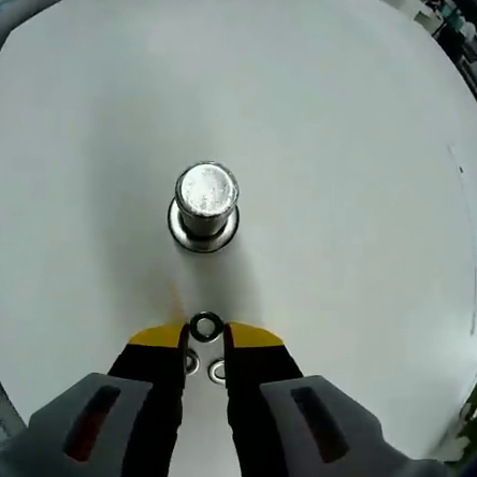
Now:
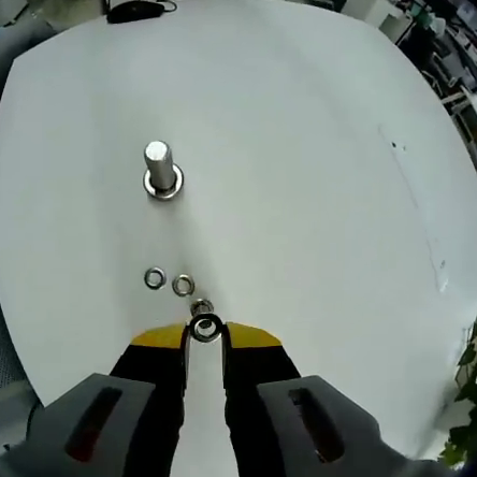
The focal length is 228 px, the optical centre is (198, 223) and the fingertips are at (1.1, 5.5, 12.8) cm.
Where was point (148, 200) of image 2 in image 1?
[175, 245]
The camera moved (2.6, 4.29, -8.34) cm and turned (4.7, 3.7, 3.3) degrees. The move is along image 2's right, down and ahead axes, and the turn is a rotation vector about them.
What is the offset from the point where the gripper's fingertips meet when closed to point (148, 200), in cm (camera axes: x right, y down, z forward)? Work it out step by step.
Same point in image 1: (175, 245)
Lens distortion: small
Corrected for the turn = (175, 245) rotated by (-4.7, -3.7, -3.3) degrees = (162, 266)
Shift in y = 266 - 200 = 66 px
Pixels from centre = 266 - 223 = 43 px
Depth = (focal length · move down - pixels from centre · move ahead) / shift = (228 · 4.29 - 43 · (-8.34)) / 66 = (978.12 - (-358.62)) / 66 = 1336.74 / 66 = 20.3 cm
Right of the camera ≈ -4.6 cm
Down from the camera ≈ -2.1 cm
Offset = (right, down, depth) - fingertips = (-4.6, -2.1, 20.3) - (1.1, 5.5, 12.8) = (-5.7, -7.6, 7.5) cm
Between the fingers? no
